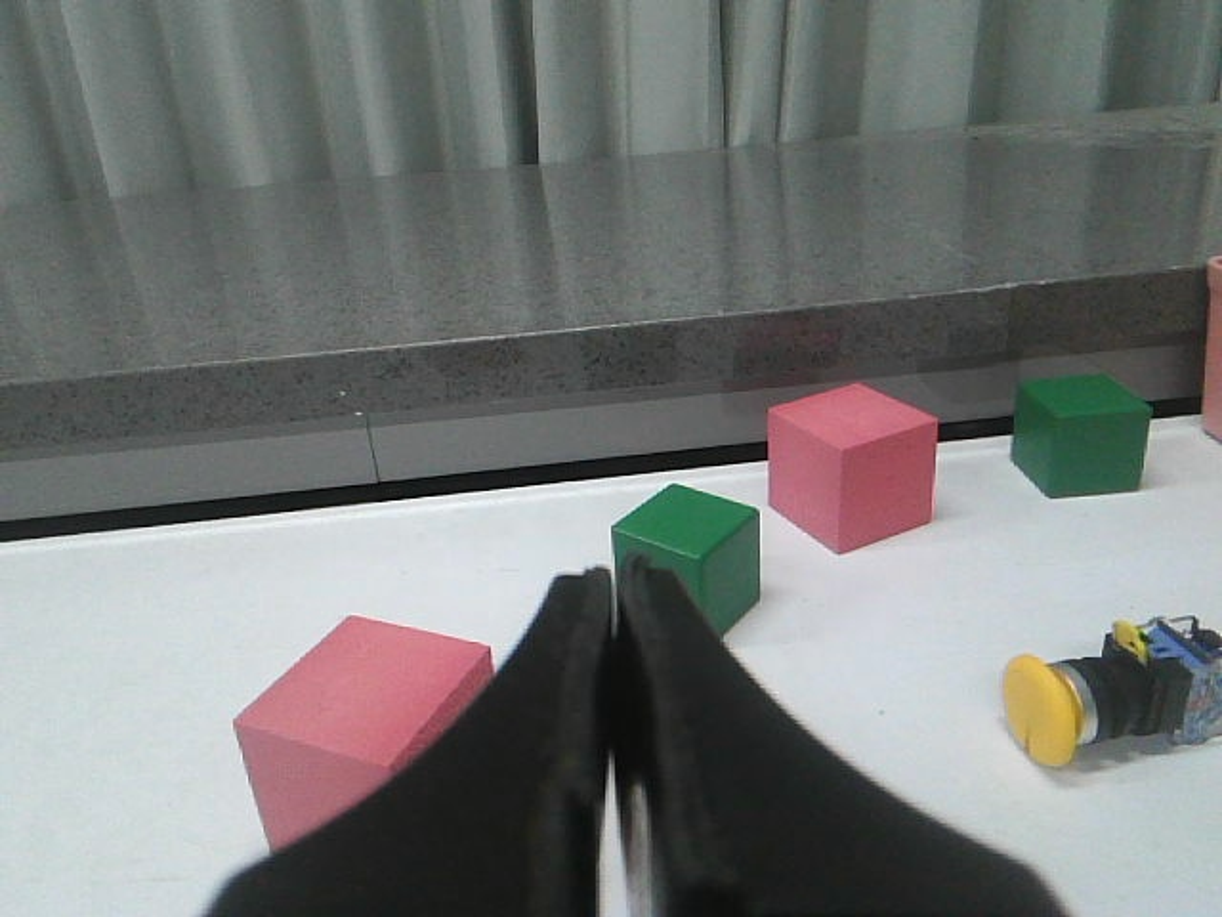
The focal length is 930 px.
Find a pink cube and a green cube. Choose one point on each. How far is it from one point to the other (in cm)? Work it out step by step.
Pink cube: at (379, 688), depth ~ 31.1 cm
Green cube: at (694, 533), depth ~ 40.6 cm
Difference in the image plane ~ 11.9 cm
Depth difference = 40.6 - 31.1 = 9.5 cm
Straight-line distance = sqrt(difference in the image plane**2 + depth difference**2) = sqrt(11.9**2 + 9.5**2) = 15.2 cm
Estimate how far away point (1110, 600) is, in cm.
41.9
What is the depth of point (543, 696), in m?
0.085
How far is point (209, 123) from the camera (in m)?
1.106
